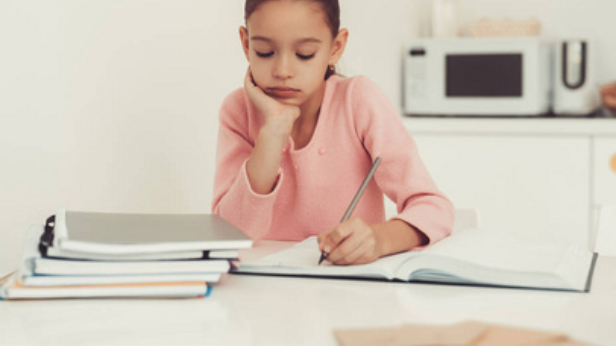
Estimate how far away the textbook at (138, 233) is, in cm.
85.6
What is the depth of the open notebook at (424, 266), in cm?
90.9
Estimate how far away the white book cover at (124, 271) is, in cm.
82.0
